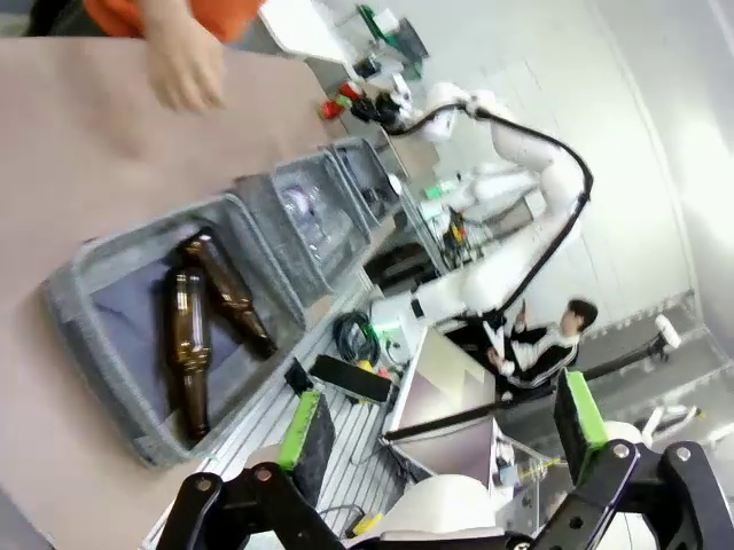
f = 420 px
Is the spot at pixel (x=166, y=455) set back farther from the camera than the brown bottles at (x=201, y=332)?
No.
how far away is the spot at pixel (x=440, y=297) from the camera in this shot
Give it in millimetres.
1072 millimetres.
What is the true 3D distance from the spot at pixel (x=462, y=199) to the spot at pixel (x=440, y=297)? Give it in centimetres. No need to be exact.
113 centimetres.
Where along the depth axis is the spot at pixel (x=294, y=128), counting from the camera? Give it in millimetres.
940 millimetres.
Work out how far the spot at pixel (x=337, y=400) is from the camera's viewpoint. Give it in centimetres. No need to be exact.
91 centimetres.
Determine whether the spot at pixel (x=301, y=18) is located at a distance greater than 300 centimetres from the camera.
No.
